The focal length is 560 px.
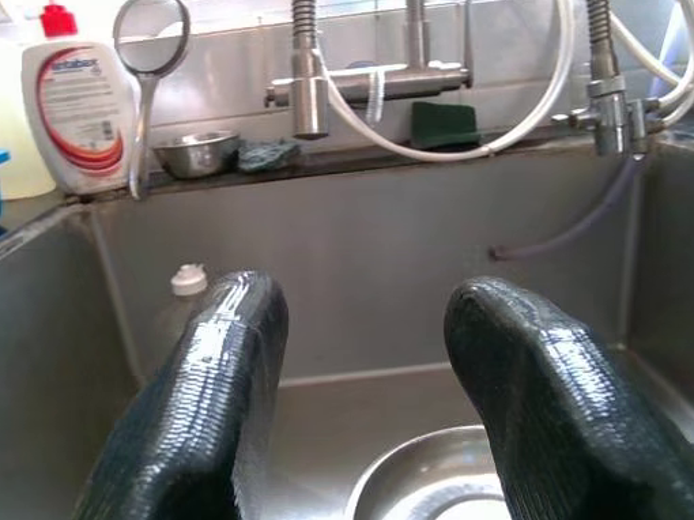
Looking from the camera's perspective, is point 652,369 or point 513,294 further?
point 652,369

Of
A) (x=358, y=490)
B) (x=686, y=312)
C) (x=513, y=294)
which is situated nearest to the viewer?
(x=513, y=294)

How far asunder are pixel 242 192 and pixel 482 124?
24.3cm

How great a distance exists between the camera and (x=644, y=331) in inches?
20.69

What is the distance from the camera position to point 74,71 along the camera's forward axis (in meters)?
0.467

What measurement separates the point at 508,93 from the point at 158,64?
33.3 cm

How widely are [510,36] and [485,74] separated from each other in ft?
0.134

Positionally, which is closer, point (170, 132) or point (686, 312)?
point (686, 312)

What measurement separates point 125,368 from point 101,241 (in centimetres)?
12.5

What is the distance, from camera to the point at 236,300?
81 mm

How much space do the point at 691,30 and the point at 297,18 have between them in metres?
0.290

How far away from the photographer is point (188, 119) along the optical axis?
1.757ft

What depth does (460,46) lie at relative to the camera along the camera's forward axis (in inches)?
20.04

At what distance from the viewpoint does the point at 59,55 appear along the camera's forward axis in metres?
0.462

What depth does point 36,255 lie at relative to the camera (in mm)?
412

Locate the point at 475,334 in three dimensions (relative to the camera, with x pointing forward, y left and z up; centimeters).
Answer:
(9.0, -2.1, -1.2)

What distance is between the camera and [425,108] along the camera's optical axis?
535 mm

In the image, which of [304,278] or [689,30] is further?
[304,278]

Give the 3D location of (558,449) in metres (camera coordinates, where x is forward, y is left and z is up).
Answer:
(0.062, -0.024, -0.022)

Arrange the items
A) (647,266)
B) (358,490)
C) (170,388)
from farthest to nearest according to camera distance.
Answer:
(647,266) > (358,490) > (170,388)

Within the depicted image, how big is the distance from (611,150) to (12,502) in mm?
462

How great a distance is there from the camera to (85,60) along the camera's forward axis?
0.468 meters

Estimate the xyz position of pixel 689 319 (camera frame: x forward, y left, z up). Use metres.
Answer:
(0.461, -0.285, -0.049)
